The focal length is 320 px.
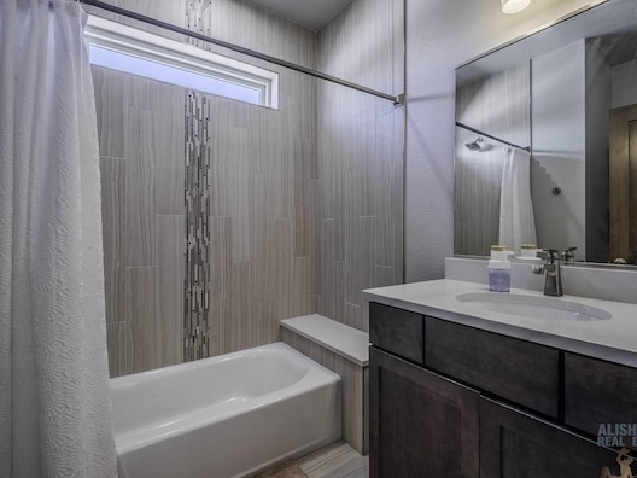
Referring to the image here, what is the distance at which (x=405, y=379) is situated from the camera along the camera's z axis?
1072 millimetres

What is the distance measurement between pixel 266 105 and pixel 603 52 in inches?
74.8

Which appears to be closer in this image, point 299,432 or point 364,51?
point 299,432

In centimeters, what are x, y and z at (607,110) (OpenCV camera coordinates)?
(98, -44, 102)

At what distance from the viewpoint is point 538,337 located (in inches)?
28.1

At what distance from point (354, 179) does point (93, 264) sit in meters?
1.52

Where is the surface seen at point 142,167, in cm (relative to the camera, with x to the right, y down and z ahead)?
(-99, -41, 186)

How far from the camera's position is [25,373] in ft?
3.26

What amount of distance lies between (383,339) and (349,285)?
3.35 feet

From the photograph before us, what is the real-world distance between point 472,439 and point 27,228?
144 cm

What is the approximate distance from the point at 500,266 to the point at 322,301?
4.69 feet

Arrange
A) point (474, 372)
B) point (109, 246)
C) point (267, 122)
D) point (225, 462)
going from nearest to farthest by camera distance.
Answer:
point (474, 372) < point (225, 462) < point (109, 246) < point (267, 122)

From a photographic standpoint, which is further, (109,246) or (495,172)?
(109,246)

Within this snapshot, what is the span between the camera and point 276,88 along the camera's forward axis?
231cm

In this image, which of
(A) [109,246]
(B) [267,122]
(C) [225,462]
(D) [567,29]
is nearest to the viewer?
(D) [567,29]

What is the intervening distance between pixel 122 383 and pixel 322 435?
3.64 ft

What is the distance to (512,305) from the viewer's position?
116 centimetres

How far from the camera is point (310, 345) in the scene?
2010 mm

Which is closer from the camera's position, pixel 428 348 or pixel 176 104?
pixel 428 348

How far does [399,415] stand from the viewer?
1102mm

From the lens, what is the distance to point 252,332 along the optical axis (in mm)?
2228

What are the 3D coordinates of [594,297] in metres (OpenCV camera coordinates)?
(0.96, 0.20, 1.05)

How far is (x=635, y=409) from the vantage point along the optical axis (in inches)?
22.7
